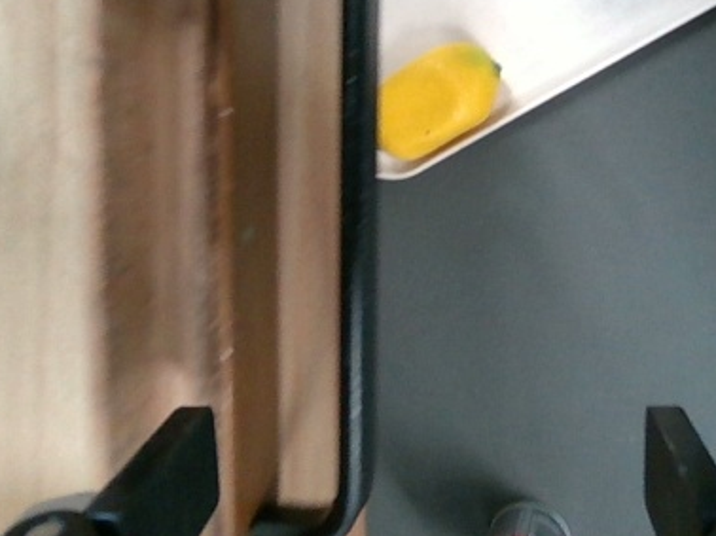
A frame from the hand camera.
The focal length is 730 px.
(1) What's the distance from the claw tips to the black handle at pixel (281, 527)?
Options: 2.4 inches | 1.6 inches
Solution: 2.4 inches
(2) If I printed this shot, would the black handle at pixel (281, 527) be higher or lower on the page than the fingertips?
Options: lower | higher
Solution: lower
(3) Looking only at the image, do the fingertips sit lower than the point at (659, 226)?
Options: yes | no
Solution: yes
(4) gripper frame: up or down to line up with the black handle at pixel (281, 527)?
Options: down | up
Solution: down
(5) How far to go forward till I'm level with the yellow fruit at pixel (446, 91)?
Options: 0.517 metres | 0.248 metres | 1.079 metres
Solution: 0.248 metres
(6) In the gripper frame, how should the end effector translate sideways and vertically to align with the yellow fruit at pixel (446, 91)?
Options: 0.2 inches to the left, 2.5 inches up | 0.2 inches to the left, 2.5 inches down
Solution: 0.2 inches to the left, 2.5 inches up
